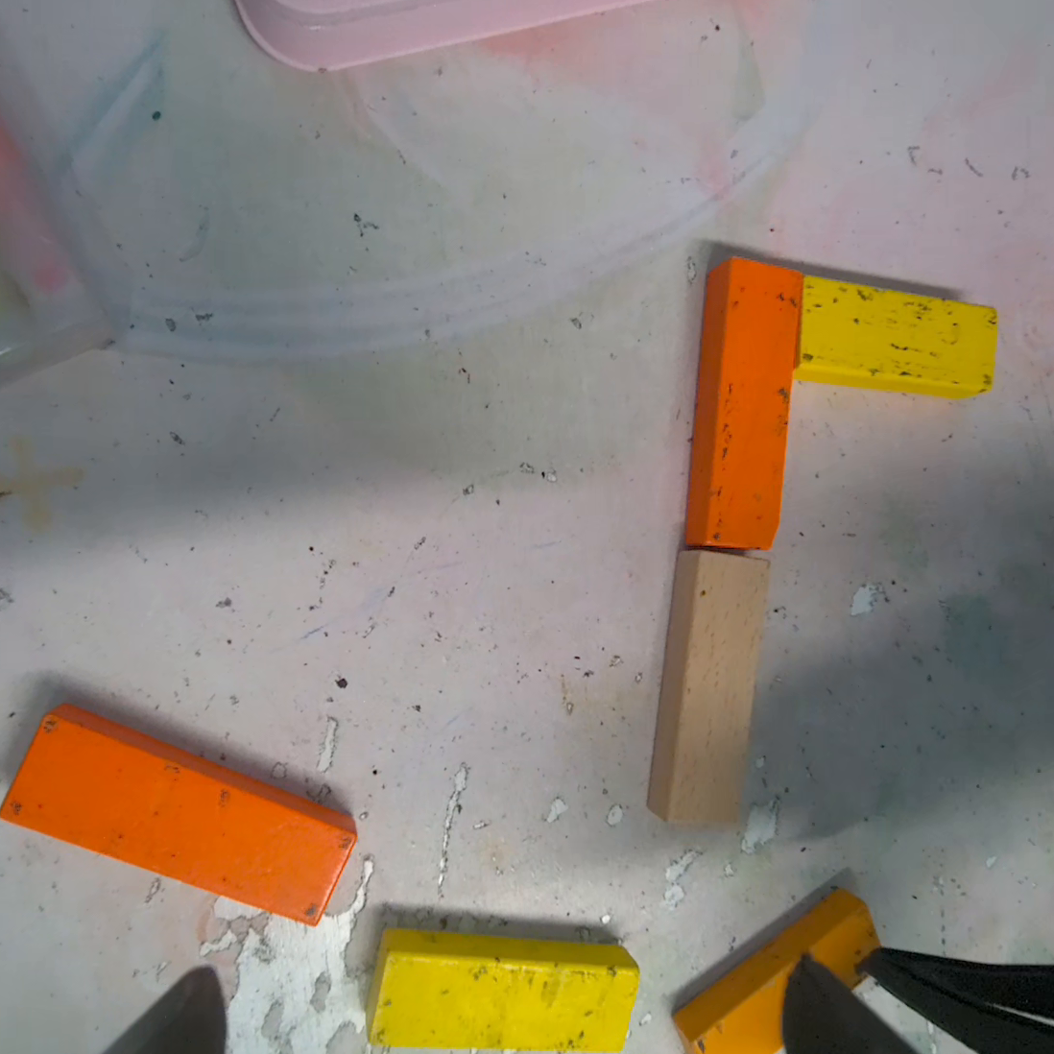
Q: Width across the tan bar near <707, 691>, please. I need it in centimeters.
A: About 3.3 centimeters, judging by the image.
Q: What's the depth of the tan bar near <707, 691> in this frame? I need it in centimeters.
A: It's roughly 22.0 centimeters from the lens.
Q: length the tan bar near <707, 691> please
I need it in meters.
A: Looks like 0.089 meters.
